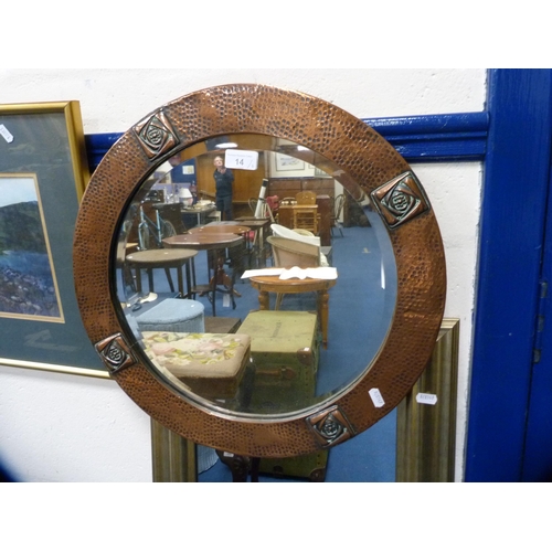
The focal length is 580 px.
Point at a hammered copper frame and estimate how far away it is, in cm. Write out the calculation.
Location: (359, 170)
Endpoints: (134, 127), (399, 402)
Span in pixels = √((399 - 134)² + (402 - 127)²) = 382 px
Real span ≈ 54.0 cm
Distance = focal length · real span / span in pixels = 580 · 54.0 / 382 = 82.0 cm
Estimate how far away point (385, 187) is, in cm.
78.1
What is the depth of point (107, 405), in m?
1.103
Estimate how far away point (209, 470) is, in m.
1.043
